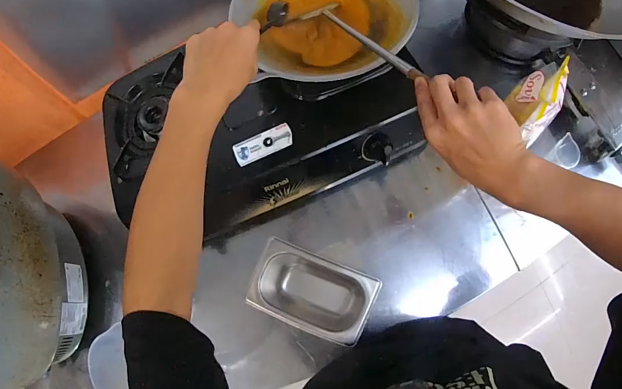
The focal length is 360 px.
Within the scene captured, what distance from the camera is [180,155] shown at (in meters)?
0.308

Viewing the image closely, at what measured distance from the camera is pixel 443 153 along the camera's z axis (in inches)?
12.10

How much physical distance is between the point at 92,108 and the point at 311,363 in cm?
76.3

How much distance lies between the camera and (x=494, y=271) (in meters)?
0.545

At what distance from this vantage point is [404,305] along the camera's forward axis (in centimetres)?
56.4

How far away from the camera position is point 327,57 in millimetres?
528

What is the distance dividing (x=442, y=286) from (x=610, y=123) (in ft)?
1.485

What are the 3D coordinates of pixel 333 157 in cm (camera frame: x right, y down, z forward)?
(3.5, -5.8, 55.5)

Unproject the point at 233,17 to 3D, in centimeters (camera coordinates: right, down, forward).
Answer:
(-12.8, -27.3, 49.6)

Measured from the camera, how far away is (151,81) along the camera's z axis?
573 mm

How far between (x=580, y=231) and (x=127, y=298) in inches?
16.49

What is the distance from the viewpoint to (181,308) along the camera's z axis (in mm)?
307

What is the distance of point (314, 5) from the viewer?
0.552 metres

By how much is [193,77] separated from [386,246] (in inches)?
16.06

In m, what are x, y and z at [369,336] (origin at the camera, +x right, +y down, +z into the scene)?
(0.094, 0.245, 0.562)

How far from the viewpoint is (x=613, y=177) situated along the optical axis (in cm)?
55.0
